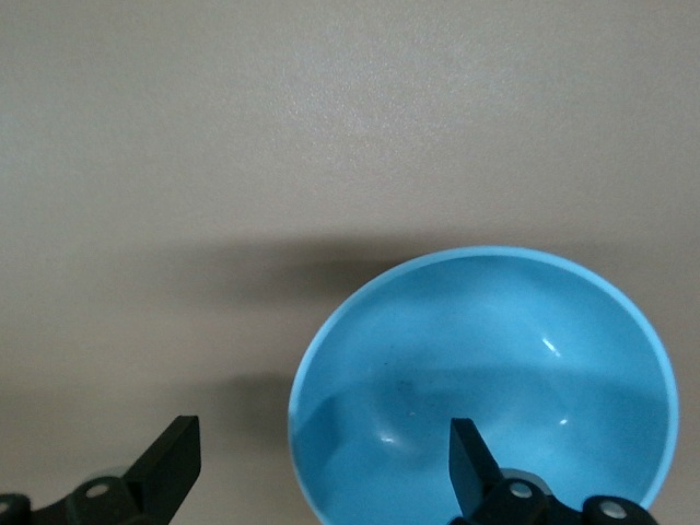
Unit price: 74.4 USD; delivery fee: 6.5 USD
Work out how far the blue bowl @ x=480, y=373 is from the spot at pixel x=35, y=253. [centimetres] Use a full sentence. The 3D distance between the blue bowl @ x=480, y=373 and the spot at pixel x=35, y=253 comes to 21.3 centimetres.
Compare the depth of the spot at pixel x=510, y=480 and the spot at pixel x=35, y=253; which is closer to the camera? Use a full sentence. Of the two, the spot at pixel x=510, y=480 and the spot at pixel x=35, y=253, the one nearest the camera is the spot at pixel x=510, y=480.
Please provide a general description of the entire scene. A glossy blue bowl rests on a plain, greyish-beige surface, with its lower edge cut off by the frame. Two black gripper fingers enter from the bottom of the image, one of them in front of the bowl. Soft shadows fall across the surface to the left of the bowl.
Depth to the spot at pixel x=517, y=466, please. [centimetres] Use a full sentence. The range from the camera to the spot at pixel x=517, y=466 is 18.7 centimetres.
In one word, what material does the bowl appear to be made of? Plastic
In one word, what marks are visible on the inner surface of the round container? Specks
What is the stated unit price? 74.4 USD
